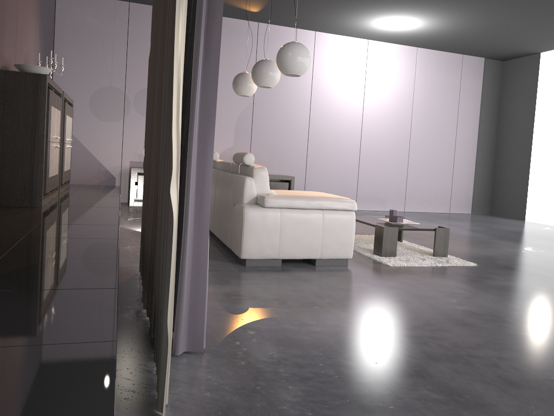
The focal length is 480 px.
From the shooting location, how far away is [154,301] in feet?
6.81

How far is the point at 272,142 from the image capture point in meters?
7.98

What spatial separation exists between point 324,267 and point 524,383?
1.96 m

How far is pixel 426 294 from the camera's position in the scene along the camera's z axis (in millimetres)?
3128

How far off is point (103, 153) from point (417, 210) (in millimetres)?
5594

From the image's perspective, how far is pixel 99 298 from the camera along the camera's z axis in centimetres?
165

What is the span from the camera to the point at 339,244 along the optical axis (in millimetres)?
3782

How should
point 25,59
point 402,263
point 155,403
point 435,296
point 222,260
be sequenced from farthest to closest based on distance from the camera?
point 25,59, point 402,263, point 222,260, point 435,296, point 155,403

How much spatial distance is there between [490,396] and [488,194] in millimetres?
8393

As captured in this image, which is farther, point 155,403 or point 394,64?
point 394,64

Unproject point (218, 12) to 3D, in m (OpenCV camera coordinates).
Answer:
(-0.23, -0.66, 1.84)

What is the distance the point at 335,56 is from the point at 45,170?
18.2 ft

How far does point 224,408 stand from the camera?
61.5 inches

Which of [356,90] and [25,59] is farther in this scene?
[356,90]

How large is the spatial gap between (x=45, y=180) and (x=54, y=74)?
3522mm

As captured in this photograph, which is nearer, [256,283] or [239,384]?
[239,384]

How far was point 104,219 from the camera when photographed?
3.47 meters

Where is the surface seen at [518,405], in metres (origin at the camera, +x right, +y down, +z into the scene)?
(0.86, 0.79, 1.71)

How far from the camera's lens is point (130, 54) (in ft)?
23.6

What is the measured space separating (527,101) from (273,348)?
27.5ft

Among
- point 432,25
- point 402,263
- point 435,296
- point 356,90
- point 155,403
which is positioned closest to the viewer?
point 155,403

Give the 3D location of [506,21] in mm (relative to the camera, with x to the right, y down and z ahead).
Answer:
(3295, -2334, 6875)

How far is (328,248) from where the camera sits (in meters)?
3.76
